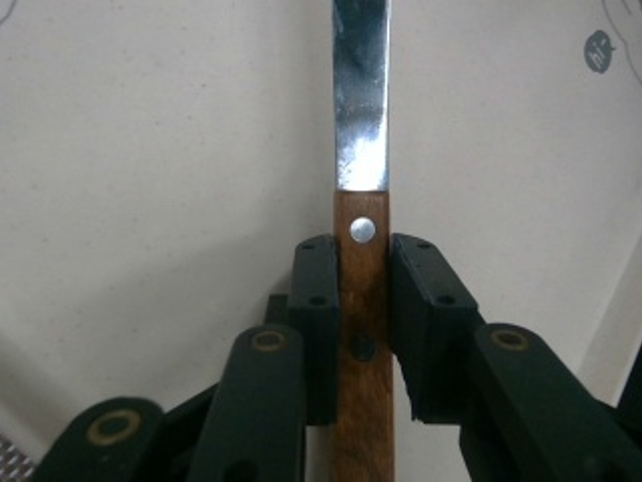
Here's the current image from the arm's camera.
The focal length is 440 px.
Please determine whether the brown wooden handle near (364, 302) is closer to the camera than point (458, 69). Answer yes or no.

yes

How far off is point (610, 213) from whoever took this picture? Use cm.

19.4 cm

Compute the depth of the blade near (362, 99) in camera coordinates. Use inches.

3.6 in

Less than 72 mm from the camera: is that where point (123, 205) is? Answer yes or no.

no

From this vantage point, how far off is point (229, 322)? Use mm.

107 mm

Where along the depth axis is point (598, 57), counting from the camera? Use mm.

212 mm

